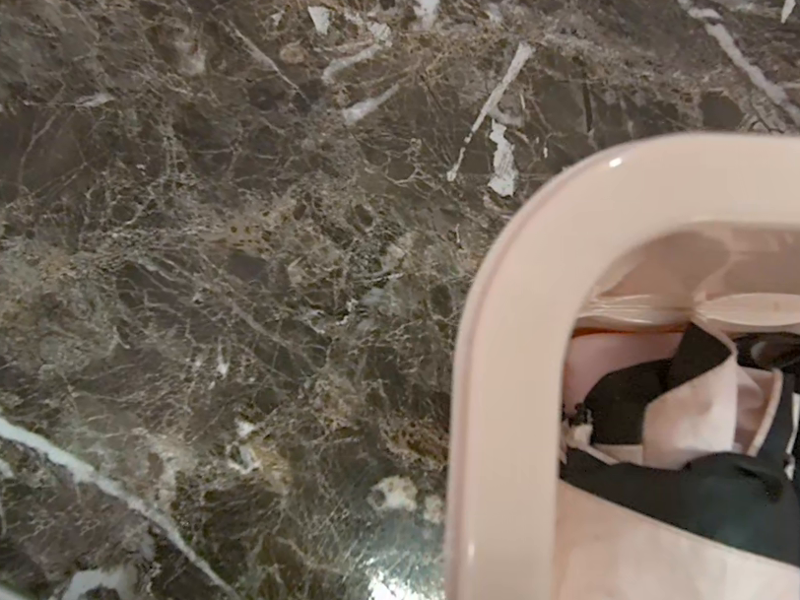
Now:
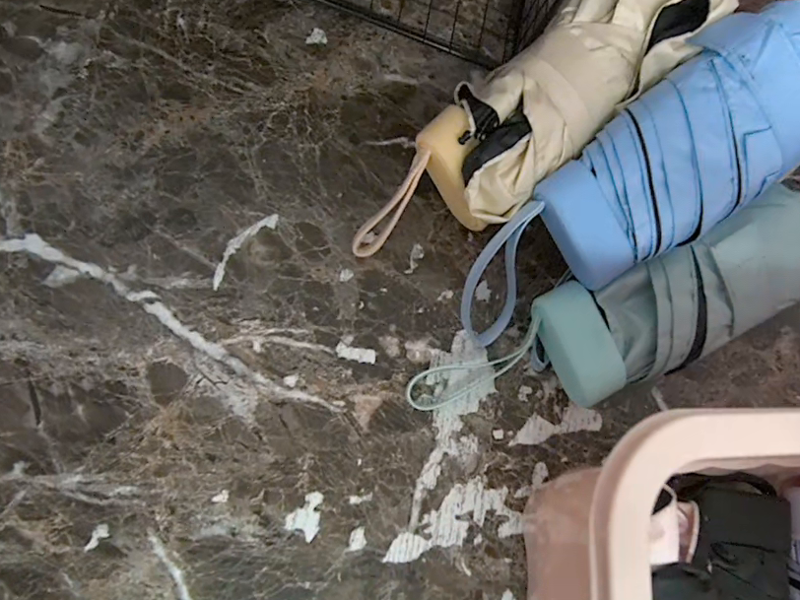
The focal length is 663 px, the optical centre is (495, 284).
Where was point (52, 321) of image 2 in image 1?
[612, 24]
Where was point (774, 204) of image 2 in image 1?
out of view
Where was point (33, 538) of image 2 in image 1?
hidden
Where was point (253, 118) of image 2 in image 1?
out of view
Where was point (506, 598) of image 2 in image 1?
out of view
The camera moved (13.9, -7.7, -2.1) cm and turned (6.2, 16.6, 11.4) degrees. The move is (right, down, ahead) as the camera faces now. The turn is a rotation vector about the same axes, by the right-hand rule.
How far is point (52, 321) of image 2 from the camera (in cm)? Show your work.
Match in image 1: (612, 24)
Lens distortion: small, but non-square pixels can throw off triangulation
Estimated depth ≈ 27.6 cm
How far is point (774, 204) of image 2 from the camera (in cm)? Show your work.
Match in image 1: out of view, so can't triangulate
Estimated depth ≈ 34.0 cm
